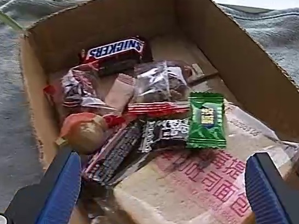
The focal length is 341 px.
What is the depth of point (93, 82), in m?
0.286
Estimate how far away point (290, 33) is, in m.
0.343
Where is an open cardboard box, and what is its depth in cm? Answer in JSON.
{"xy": [295, 97], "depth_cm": 22.5}
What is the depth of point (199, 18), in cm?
32.5
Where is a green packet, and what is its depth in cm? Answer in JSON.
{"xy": [207, 120], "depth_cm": 22.6}
